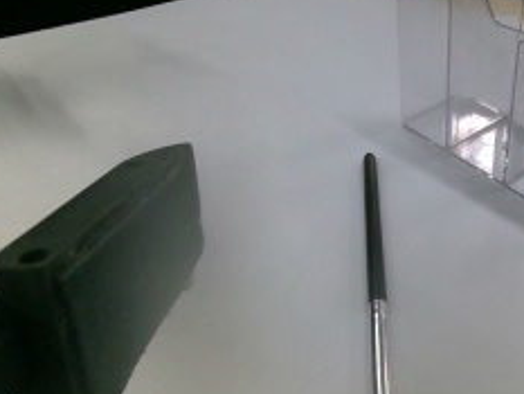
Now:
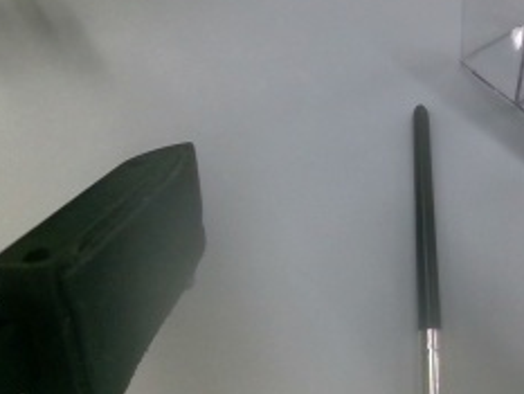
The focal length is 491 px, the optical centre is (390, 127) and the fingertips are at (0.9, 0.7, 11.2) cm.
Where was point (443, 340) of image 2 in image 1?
[389, 311]
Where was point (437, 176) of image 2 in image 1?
[383, 201]
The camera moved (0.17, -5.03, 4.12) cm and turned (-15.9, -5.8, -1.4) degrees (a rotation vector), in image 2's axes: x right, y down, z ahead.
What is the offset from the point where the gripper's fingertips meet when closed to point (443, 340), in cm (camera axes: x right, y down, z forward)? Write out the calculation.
Match in image 1: (389, 311)
Lens distortion: small
With the camera's turn undone = (389, 311) rotated by (15.9, 5.8, 1.4) degrees = (435, 168)
Shift in y = 168 − 340 = -172 px
Pixels from centre = 168 − 127 = 41 px
Depth = (focal length × move down − pixels from centre × move ahead) ÷ shift = (491 × (-5.03) − 41 × 4.12) ÷ (-172) = (-2469.73 − 168.92) ÷ (-172) = -2638.65 ÷ (-172) = 15.3 cm
Right of the camera = (x − centre x) × depth ÷ focal length = (443 − 390) × 15.3 ÷ 491 = 1.7 cm
Down from the camera = (y − centre y) × depth ÷ focal length = (340 − 127) × 15.3 ÷ 491 = 6.6 cm
Offset = (right, down, depth) − fingertips = (1.7, 6.6, 15.3) − (0.9, 0.7, 11.2) = (0.8, 5.9, 4.1) cm
If I closed now, would that point be between the fingertips? no
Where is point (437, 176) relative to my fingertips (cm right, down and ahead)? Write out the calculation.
Match in image 1: (383, 201)
Lens distortion: small
With the camera's turn undone = (383, 201) rotated by (15.9, 5.8, 1.4) degrees = (433, 64)
Shift in y = 64 − 176 = -112 px
Pixels from centre = 64 − 127 = -63 px
Depth = (focal length × move down − pixels from centre × move ahead) ÷ shift = (491 × (-5.03) − (-63) × 4.12) ÷ (-112) = (-2469.73 − (-259.56)) ÷ (-112) = -2210.17 ÷ (-112) = 19.7 cm
Right of the camera = (x − centre x) × depth ÷ focal length = (437 − 390) × 19.7 ÷ 491 = 1.9 cm
Down from the camera = (y − centre y) × depth ÷ focal length = (176 − 127) × 19.7 ÷ 491 = 2.0 cm
Offset = (right, down, depth) − fingertips = (1.9, 2.0, 19.7) − (0.9, 0.7, 11.2) = (1.0, 1.3, 8.5) cm
If I closed now, would that point be between the fingertips? no
